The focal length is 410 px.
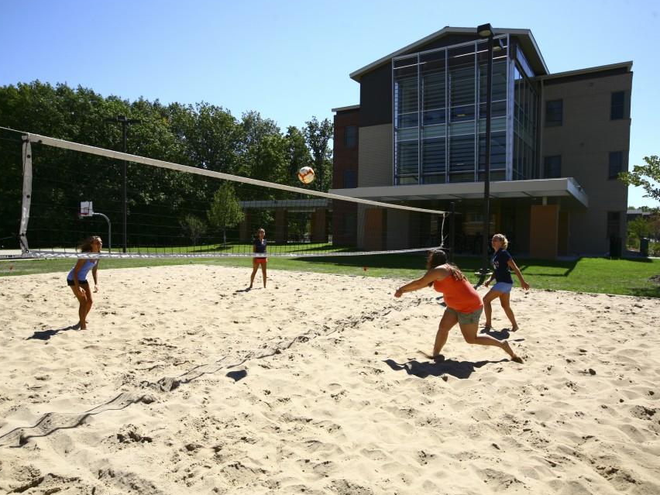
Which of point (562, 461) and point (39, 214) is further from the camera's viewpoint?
point (39, 214)

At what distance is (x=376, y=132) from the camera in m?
25.5

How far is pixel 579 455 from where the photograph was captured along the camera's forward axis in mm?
2773

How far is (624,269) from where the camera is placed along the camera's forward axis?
49.7 ft

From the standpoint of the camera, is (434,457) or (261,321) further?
(261,321)

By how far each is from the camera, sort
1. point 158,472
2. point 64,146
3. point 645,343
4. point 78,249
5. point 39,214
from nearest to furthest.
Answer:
point 158,472 < point 64,146 < point 645,343 < point 78,249 < point 39,214

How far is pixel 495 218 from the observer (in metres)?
23.5

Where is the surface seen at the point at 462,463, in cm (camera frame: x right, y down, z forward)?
(83, 137, 264)

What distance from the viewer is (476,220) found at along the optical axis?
75.6 ft

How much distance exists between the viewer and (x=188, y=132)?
4714cm

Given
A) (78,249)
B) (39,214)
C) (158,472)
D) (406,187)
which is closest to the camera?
(158,472)

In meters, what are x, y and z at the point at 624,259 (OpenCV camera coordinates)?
(14.98, 0.59, 21.53)

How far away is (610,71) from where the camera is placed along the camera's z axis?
24360 mm

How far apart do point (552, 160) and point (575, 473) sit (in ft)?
89.1

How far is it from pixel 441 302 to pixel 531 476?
551cm

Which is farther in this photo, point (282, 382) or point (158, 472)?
point (282, 382)

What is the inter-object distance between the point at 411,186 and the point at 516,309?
38.1 feet

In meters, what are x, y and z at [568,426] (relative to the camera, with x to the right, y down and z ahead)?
(1.78, 1.34, 3.15)

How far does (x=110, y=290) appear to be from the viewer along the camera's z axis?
8.34 meters

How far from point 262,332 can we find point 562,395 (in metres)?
3.55

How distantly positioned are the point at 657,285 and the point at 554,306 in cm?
513

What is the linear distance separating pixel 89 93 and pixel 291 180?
2209 cm

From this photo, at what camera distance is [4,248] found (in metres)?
27.0
